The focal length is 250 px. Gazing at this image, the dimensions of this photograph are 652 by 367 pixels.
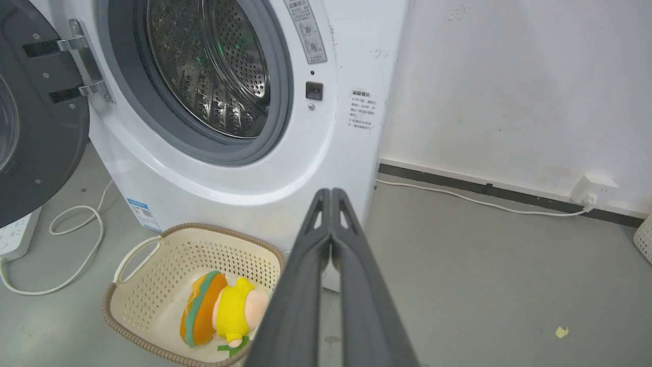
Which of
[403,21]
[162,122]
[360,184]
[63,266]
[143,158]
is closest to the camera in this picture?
[403,21]

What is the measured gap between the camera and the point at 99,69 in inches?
16.61

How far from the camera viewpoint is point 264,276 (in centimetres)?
57.2

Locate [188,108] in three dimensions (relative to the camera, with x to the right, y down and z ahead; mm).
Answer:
(-289, -153, 528)

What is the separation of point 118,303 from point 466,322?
2.371ft

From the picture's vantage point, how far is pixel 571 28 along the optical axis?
57.3cm

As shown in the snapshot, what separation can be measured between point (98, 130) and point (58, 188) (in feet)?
0.44

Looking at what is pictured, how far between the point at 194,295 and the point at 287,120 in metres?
0.40

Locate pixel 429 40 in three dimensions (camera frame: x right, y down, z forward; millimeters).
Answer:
(294, -388, 683)

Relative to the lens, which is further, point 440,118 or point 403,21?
point 440,118

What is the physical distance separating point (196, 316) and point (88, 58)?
1.643ft

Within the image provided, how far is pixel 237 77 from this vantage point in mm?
446

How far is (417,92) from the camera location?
769 millimetres

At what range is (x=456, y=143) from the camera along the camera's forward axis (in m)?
0.82

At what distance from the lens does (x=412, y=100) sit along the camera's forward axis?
788 mm

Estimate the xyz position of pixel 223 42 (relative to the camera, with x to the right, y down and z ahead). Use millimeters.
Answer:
(-170, -235, 419)

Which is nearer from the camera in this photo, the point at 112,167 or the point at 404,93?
the point at 112,167

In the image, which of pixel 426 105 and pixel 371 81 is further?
pixel 426 105

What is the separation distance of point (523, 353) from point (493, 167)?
54.4 cm

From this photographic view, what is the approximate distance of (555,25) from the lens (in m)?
0.58

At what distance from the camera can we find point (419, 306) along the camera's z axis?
1.924 ft

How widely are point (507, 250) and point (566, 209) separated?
32.2cm

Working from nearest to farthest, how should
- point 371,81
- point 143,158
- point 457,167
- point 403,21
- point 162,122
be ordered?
point 403,21, point 371,81, point 162,122, point 143,158, point 457,167
